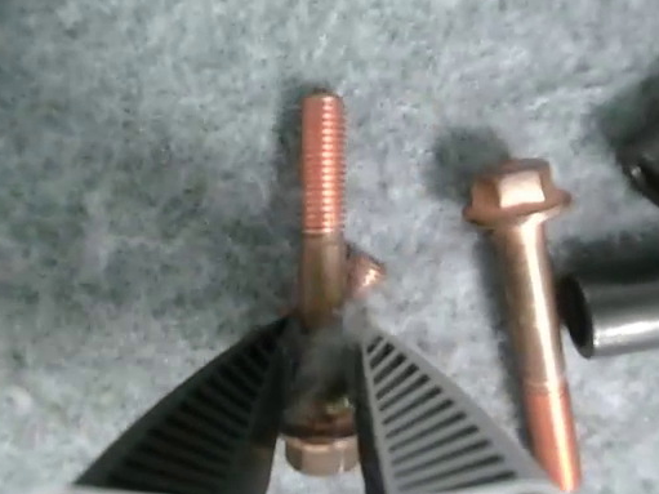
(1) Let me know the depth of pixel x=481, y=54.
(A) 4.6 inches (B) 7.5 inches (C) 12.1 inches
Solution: A
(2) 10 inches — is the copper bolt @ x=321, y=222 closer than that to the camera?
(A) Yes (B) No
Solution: A
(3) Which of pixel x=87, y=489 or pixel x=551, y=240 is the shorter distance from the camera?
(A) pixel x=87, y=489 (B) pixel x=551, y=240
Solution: A
